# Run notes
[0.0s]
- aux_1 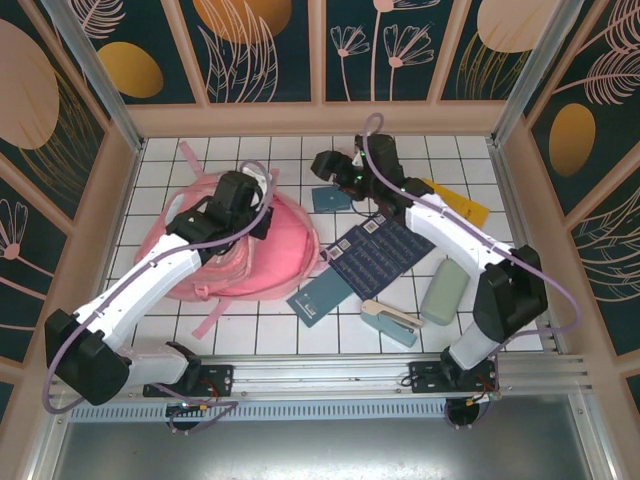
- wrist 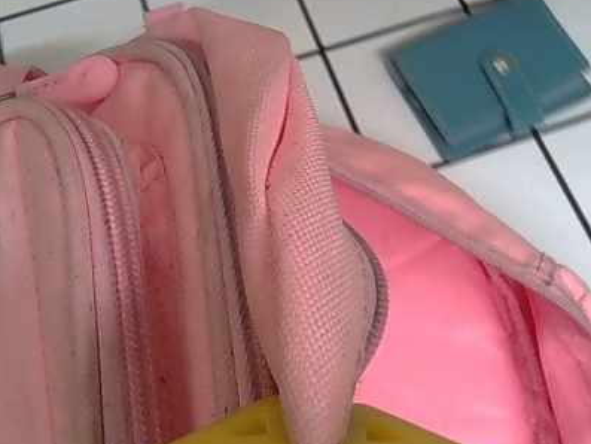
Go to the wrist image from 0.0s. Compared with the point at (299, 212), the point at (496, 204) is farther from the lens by 24.6 cm.
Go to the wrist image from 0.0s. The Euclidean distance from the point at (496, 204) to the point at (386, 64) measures 11.2 cm.
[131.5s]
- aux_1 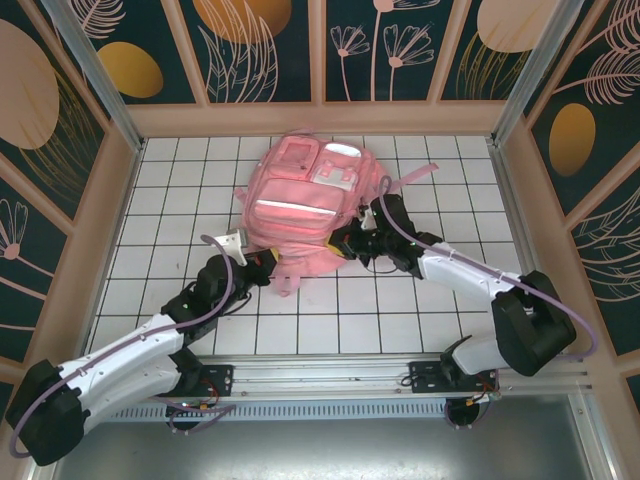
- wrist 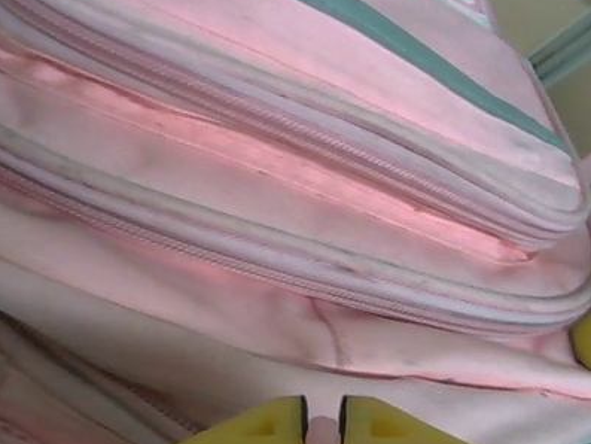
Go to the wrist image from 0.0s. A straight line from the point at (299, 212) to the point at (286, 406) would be 2.8 cm long.
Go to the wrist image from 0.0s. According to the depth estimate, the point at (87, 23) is 39.4 cm from the camera.
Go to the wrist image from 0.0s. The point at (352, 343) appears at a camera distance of 8.1 cm.
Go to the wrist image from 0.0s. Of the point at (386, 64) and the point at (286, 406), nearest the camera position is the point at (286, 406).
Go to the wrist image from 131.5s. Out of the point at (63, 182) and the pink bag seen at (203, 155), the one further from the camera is the pink bag seen at (203, 155).
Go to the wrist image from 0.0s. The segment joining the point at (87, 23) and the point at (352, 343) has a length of 37.7 cm.
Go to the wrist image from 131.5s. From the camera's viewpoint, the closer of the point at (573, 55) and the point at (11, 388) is the point at (11, 388).
